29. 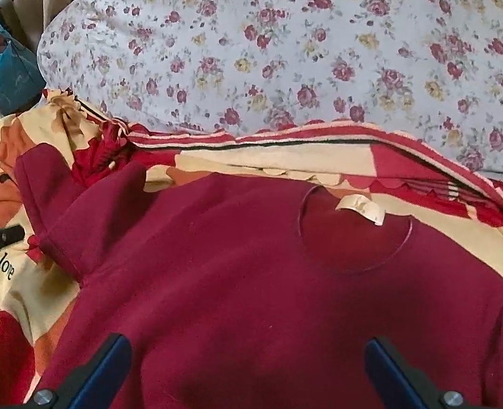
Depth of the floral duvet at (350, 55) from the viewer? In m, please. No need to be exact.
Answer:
0.31 meters.
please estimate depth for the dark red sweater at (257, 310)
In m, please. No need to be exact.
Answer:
0.19 meters.
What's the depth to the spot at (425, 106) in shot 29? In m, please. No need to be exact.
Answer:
0.29 meters.
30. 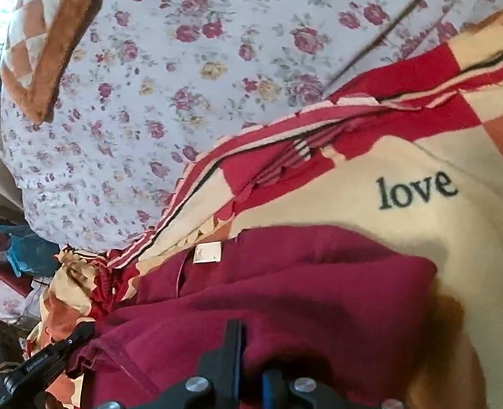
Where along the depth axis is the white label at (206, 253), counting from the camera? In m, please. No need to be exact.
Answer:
0.27 meters.
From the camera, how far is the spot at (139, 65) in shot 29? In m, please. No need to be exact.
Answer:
0.44 meters.
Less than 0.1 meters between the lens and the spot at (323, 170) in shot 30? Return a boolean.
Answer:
False
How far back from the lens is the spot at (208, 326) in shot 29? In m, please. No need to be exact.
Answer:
0.17 meters.
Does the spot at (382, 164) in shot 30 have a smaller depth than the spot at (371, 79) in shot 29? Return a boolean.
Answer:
True
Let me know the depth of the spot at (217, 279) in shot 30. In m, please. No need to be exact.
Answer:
0.25 meters.
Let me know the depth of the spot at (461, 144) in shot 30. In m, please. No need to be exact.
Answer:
0.14 meters.
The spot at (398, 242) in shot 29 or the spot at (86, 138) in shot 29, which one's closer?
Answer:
The spot at (398, 242) in shot 29.
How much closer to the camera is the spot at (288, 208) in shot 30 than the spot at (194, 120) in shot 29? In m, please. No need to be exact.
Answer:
0.18 meters.
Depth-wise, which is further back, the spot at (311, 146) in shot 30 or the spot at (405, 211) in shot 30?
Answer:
The spot at (311, 146) in shot 30.
